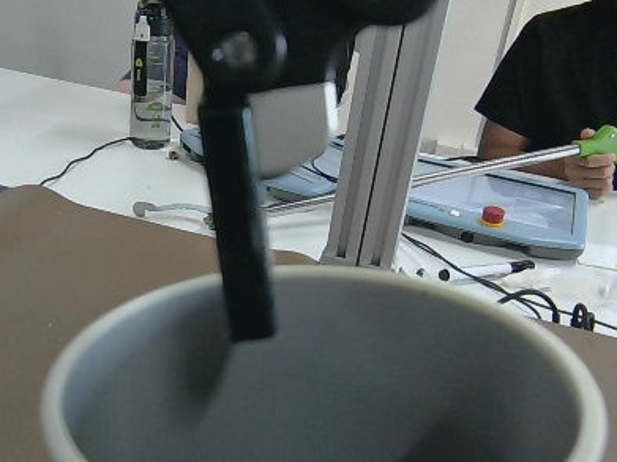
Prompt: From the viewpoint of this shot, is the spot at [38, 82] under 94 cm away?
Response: no

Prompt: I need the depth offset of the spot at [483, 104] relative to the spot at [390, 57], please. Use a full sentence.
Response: Subtracting the depth of the spot at [390, 57] from that of the spot at [483, 104] gives 94.4 cm.

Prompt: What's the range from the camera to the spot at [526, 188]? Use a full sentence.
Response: The spot at [526, 188] appears at a camera distance of 117.6 cm.

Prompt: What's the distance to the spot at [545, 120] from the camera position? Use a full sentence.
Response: The distance from the camera to the spot at [545, 120] is 145.1 cm.

